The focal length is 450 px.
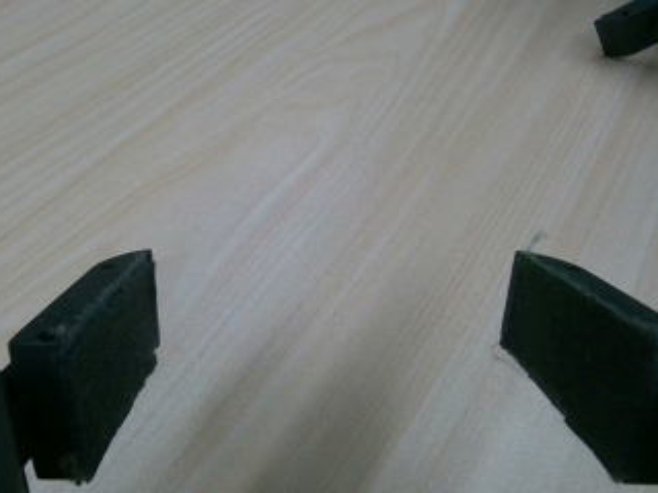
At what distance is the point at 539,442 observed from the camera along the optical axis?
0.439 ft

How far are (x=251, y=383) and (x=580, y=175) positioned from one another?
15.4 centimetres

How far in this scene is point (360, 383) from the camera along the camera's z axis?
13.5 cm

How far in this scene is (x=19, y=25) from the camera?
7.80 inches

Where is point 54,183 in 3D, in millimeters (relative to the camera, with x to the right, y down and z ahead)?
(-102, -23, 157)

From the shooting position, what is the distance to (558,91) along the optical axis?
215 mm

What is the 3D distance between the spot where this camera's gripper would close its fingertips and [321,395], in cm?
4.1

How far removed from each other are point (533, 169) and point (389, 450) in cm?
12.6

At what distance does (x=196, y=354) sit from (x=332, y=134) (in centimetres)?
10.3

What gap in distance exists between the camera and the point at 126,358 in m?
0.078

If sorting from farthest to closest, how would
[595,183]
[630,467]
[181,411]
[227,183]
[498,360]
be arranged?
[595,183] > [227,183] > [498,360] > [181,411] > [630,467]

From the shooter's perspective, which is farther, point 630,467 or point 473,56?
point 473,56

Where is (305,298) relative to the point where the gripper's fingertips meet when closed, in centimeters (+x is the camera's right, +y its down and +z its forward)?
(-0.8, 1.0, 3.3)

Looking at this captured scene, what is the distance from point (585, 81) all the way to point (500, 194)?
0.294ft

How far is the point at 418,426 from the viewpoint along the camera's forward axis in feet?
0.431

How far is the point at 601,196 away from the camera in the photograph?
0.184 meters

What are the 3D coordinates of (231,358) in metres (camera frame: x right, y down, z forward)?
(-0.030, 0.034, 0.134)

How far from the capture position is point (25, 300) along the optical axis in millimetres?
134

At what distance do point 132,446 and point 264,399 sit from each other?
0.038 m

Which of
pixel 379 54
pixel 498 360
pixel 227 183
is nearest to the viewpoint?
pixel 498 360

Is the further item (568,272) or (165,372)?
(165,372)

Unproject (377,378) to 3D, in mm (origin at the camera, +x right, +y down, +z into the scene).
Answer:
(14, 40, 137)

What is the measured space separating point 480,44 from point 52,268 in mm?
216

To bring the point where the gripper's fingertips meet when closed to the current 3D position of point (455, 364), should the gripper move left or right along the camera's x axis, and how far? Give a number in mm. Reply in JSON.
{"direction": "right", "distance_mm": 39}

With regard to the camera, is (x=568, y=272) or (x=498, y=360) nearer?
(x=568, y=272)

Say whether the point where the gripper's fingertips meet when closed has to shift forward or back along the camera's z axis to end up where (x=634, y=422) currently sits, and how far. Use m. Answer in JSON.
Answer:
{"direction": "back", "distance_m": 0.044}

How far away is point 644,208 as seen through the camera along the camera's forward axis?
0.602 feet
